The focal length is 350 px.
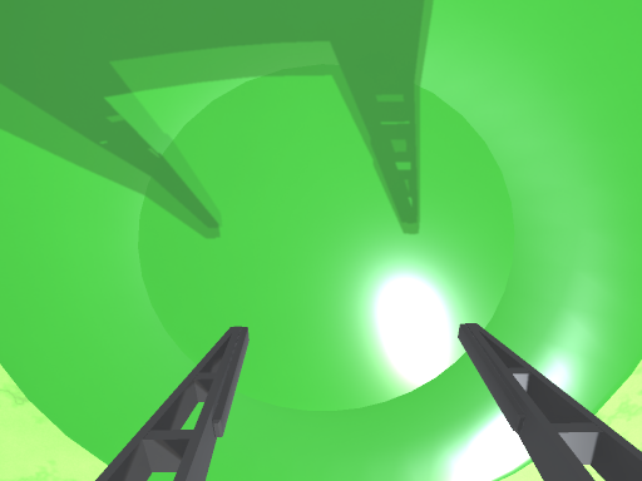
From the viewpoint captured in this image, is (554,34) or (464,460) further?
(464,460)

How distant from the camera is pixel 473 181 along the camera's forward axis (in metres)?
0.116

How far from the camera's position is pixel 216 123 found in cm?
10.8

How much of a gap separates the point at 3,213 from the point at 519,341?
179 millimetres

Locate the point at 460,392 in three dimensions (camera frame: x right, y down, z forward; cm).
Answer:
(5.7, 6.2, 14.3)

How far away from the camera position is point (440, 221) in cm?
12.1

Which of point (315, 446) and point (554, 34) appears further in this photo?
point (315, 446)

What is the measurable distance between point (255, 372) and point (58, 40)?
12.4cm

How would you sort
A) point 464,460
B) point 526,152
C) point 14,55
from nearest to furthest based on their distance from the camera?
point 14,55 → point 526,152 → point 464,460

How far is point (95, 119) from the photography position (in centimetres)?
10.1

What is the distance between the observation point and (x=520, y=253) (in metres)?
0.125

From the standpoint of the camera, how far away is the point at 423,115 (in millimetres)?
109

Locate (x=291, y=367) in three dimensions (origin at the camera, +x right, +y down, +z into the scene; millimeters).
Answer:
(-12, 51, 141)

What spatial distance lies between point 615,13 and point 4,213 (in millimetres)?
177

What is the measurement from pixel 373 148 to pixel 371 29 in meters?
0.033

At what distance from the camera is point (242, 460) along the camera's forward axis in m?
0.148

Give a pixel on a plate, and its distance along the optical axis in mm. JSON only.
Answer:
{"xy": [319, 219], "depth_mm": 120}

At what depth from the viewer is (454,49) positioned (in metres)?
0.099
